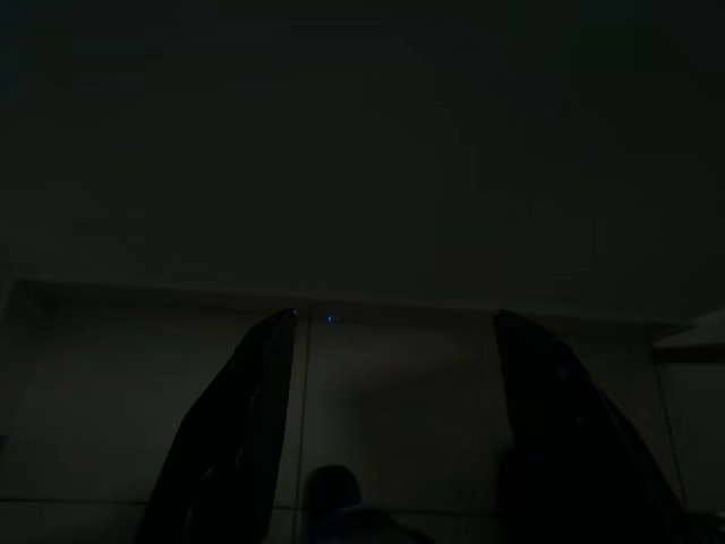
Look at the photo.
Q: Determine the distance from the spot at pixel column 304, row 433 to the spot at pixel column 501, row 326. Use centimetres.
A: 59.8 centimetres
Q: Depth check: which is nearer the camera, the spot at pixel column 314, row 421 or the spot at pixel column 501, row 326?
A: the spot at pixel column 501, row 326
Q: Please compute the straight-line distance between the spot at pixel column 314, row 421 and the spot at pixel column 503, row 319. Use centimetres.
A: 59.8 centimetres
Q: Who's farther from the camera here, the spot at pixel column 253, row 415 or the spot at pixel column 503, row 319?
A: the spot at pixel column 503, row 319
Q: Is the spot at pixel column 266, row 379 nearer to the camera than the spot at pixel column 310, row 394, or the other way round?
A: the spot at pixel column 266, row 379
